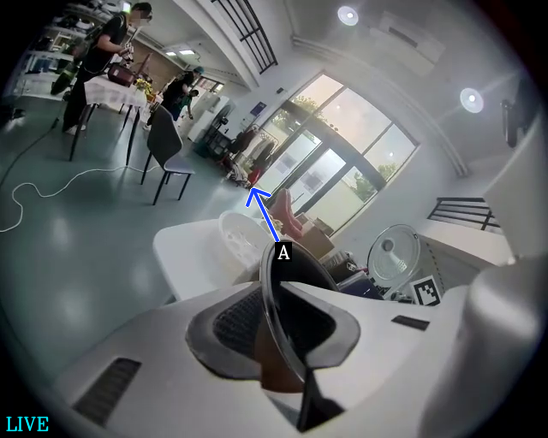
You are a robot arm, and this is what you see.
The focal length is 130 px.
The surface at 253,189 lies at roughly three hundred fifty-seven centimetres from the camera.
